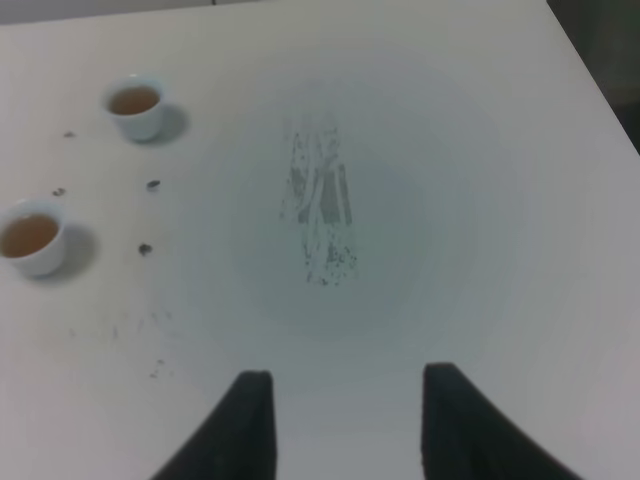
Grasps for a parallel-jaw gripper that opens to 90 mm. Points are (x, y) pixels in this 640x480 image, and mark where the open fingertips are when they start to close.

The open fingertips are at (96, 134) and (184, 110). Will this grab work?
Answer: Yes

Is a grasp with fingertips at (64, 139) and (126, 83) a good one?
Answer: No

